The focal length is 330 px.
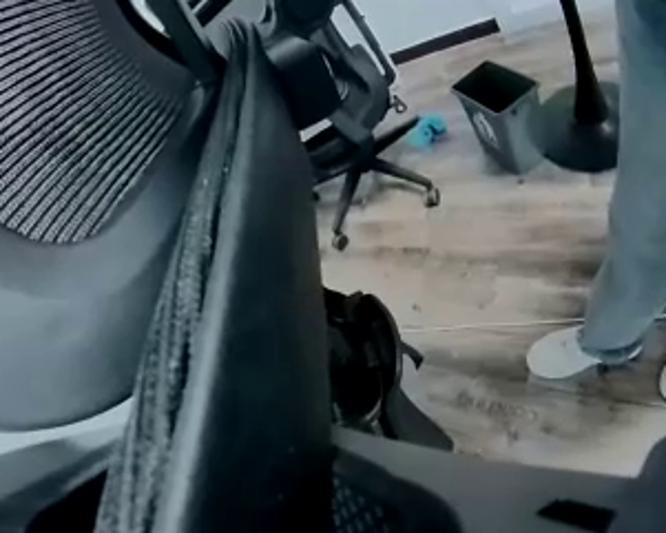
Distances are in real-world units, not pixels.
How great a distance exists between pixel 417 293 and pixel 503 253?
28.6 centimetres

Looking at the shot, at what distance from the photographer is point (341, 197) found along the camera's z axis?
1.35 metres

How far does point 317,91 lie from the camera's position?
0.19 metres

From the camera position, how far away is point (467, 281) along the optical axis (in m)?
1.05

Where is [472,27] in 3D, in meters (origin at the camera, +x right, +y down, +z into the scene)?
(0.808, -1.193, 1.585)

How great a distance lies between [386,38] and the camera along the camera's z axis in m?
1.76

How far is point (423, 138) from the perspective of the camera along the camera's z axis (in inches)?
55.84

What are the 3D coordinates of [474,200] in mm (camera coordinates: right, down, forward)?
(490, -218, 1183)

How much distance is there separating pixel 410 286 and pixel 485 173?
0.49 meters

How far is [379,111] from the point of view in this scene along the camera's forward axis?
999mm

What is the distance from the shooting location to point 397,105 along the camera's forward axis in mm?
1184

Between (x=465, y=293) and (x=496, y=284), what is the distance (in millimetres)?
91

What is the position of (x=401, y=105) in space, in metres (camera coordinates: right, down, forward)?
(0.271, -0.569, 1.190)

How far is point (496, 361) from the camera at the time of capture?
89.6 centimetres

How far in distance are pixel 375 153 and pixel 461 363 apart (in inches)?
34.47

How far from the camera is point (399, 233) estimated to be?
1.28 m

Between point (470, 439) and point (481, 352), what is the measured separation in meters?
0.22
